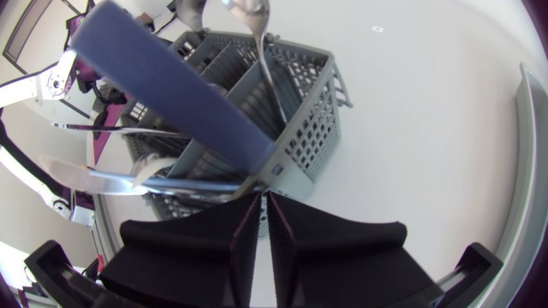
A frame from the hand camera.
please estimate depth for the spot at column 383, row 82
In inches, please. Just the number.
8.0
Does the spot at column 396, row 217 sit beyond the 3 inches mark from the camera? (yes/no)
Yes.
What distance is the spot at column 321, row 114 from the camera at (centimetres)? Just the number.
12.1
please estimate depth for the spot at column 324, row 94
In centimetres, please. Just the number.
11.6
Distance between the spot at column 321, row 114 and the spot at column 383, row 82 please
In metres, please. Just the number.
0.149
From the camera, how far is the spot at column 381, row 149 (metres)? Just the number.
0.177
